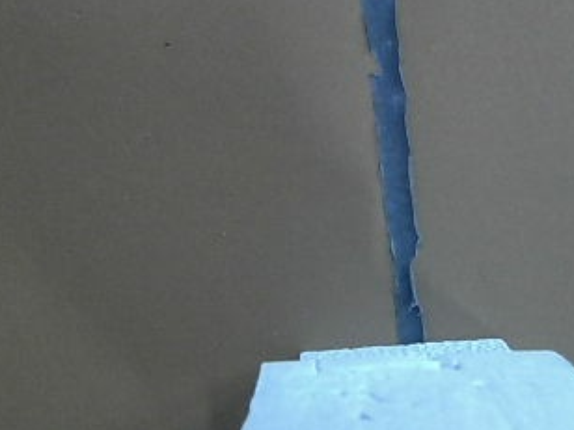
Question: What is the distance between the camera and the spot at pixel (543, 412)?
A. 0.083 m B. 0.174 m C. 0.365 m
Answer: B. 0.174 m

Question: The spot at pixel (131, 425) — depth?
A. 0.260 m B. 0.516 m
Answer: A. 0.260 m

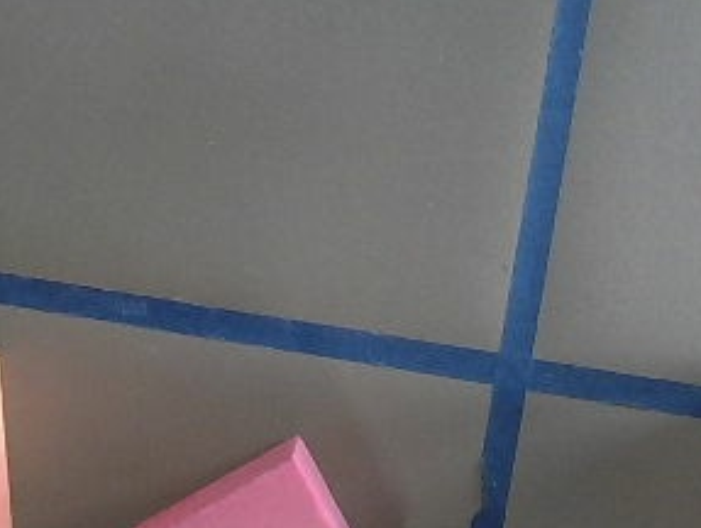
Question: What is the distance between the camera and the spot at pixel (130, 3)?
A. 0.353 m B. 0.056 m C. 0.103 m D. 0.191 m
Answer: A. 0.353 m

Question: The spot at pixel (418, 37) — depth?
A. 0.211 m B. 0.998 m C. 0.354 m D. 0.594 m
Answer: C. 0.354 m

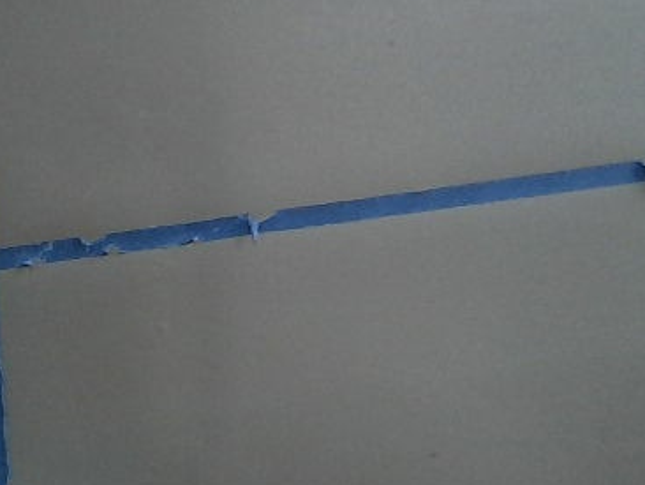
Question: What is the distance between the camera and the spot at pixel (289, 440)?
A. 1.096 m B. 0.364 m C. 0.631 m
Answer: B. 0.364 m

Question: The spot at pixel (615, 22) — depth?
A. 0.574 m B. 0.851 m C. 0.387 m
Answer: C. 0.387 m

